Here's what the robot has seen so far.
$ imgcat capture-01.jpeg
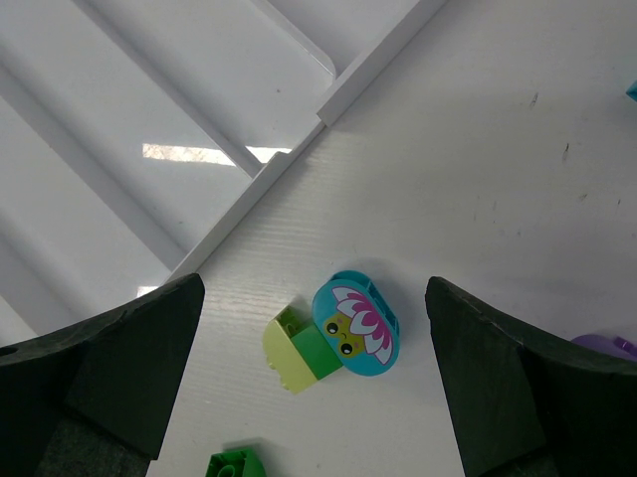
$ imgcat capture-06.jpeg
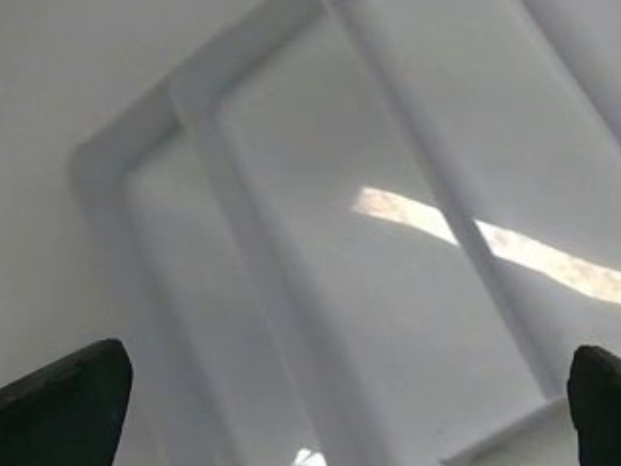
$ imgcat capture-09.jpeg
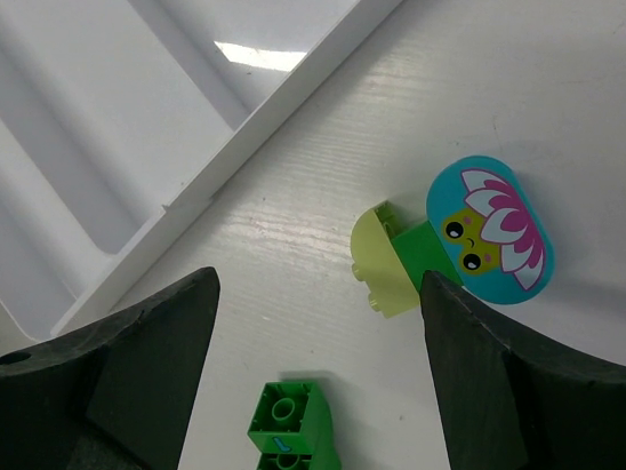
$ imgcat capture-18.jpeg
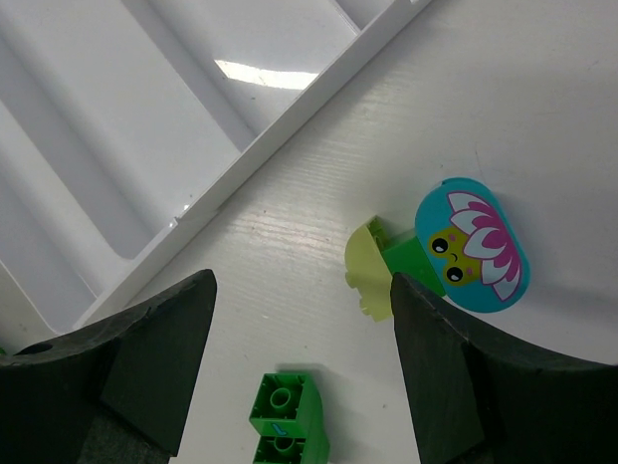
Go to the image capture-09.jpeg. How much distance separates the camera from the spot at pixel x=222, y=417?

0.289 m

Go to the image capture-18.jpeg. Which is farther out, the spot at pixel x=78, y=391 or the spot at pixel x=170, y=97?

the spot at pixel x=170, y=97

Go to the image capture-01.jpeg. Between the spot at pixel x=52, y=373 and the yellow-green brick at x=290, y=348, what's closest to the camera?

the spot at pixel x=52, y=373

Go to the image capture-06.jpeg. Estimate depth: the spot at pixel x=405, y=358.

0.372 m

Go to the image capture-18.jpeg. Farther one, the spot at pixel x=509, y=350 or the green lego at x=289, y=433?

the green lego at x=289, y=433

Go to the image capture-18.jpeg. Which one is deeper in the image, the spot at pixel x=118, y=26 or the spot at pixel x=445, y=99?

the spot at pixel x=118, y=26

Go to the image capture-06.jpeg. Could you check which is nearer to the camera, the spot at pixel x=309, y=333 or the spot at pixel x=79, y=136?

the spot at pixel x=309, y=333

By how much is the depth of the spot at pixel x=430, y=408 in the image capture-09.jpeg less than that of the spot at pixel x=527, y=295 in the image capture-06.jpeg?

0.111 m

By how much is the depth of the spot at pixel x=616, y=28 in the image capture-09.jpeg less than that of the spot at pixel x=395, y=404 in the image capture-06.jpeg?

0.195 m

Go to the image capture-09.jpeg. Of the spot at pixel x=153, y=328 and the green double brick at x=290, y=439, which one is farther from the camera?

the green double brick at x=290, y=439

